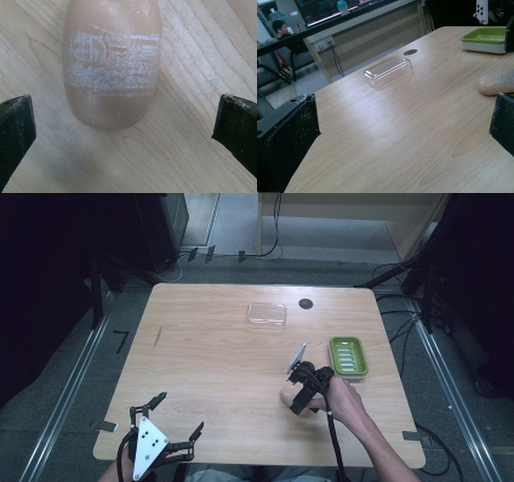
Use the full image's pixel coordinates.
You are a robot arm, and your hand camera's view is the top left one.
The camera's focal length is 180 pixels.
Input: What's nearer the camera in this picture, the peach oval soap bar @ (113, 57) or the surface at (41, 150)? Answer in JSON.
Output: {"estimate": "peach oval soap bar @ (113, 57)"}
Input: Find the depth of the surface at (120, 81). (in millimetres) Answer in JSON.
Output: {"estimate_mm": 99}
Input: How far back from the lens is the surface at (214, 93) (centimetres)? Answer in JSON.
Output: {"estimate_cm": 13.9}
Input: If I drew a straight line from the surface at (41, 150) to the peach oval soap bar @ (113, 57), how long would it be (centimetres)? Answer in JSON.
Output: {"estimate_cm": 10.2}
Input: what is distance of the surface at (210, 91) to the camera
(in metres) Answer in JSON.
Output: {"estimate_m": 0.138}
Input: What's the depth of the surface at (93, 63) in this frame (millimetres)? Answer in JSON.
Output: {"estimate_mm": 93}
